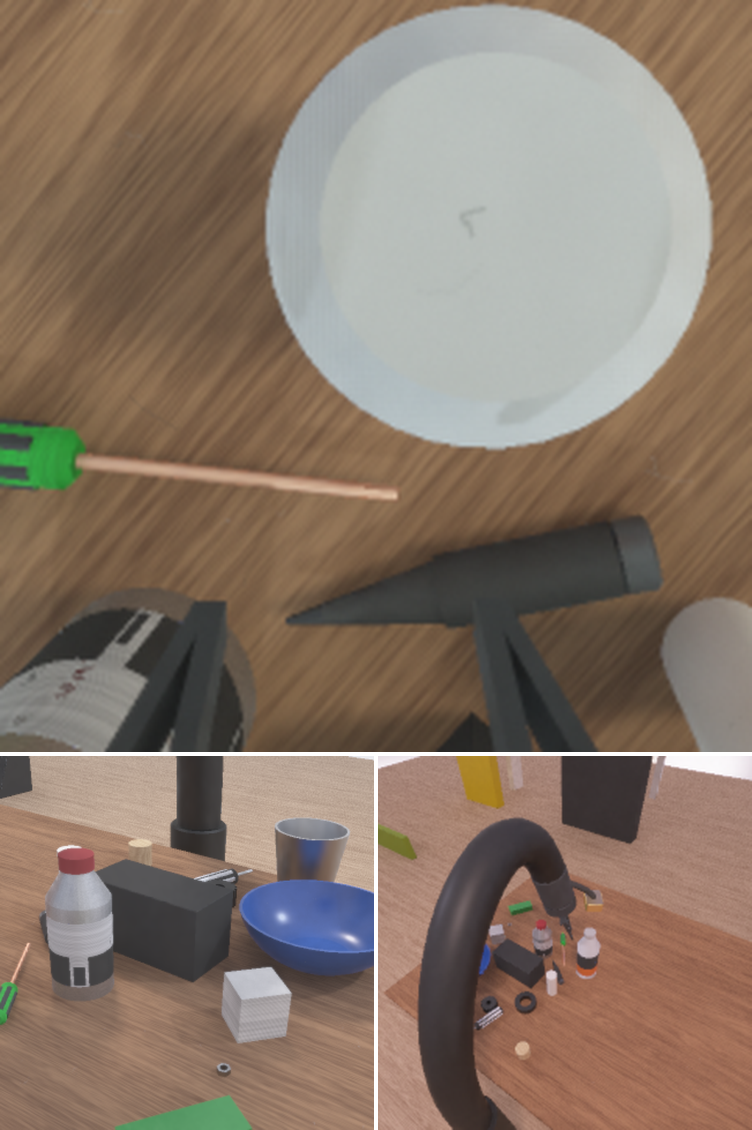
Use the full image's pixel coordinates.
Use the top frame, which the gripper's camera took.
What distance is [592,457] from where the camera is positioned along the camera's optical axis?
0.257m

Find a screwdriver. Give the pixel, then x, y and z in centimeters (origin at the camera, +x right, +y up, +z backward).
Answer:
[57,457], at (-8.0, -2.0, -25.3)

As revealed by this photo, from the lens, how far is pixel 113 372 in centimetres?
26.5

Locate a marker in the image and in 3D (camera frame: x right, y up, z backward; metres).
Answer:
(510, 572), at (0.032, -0.046, -0.245)

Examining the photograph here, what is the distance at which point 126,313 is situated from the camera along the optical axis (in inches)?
10.32

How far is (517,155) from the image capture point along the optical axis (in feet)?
0.275

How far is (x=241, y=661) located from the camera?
0.877 feet

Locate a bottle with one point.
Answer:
(488, 225)

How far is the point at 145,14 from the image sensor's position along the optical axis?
0.250m
